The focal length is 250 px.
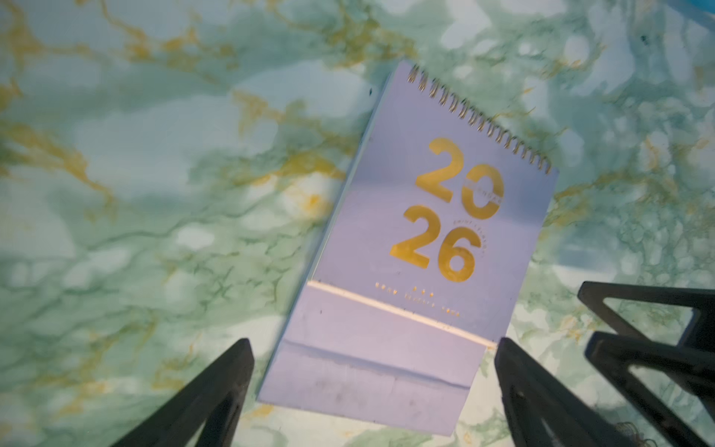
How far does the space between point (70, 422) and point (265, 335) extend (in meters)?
0.100

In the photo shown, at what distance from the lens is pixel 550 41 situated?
0.199 m

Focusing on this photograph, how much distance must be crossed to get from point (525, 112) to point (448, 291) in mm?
144

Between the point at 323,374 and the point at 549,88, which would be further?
the point at 549,88

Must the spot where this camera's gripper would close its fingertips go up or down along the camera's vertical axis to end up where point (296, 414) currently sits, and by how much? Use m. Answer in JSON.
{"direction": "down", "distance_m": 0.076}

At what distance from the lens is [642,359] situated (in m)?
0.113

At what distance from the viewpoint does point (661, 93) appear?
0.246 m

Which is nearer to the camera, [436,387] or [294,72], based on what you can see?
[294,72]

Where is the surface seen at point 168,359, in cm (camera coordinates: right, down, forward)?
(-11.4, 7.9, 14.1)

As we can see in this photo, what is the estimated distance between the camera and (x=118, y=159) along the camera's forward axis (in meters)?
0.126

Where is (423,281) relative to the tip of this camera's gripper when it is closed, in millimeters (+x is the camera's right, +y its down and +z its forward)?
(39, -2, 84)

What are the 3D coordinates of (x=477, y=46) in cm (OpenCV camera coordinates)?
(7.8, -11.0, 18.0)

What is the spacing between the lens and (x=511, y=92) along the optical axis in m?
0.192

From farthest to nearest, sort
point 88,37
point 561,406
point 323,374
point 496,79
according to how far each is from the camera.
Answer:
point 496,79 > point 323,374 > point 88,37 > point 561,406

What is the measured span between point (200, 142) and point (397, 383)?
7.73 inches

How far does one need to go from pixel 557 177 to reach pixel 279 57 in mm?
229

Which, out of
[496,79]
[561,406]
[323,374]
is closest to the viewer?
[561,406]

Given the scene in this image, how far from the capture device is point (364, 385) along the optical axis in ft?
0.578

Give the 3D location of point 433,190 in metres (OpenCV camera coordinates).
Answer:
(0.045, -0.013, 0.175)

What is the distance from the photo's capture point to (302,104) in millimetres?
149

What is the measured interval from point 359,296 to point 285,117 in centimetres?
11.6

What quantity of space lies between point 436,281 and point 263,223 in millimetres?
123

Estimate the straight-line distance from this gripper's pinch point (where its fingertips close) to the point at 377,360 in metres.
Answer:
0.095

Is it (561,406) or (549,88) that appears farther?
(549,88)

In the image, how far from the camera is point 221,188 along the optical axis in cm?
14.1

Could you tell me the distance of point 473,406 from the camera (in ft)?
0.678

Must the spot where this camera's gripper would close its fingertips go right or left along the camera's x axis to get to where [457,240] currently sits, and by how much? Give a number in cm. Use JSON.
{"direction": "right", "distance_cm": 6.4}
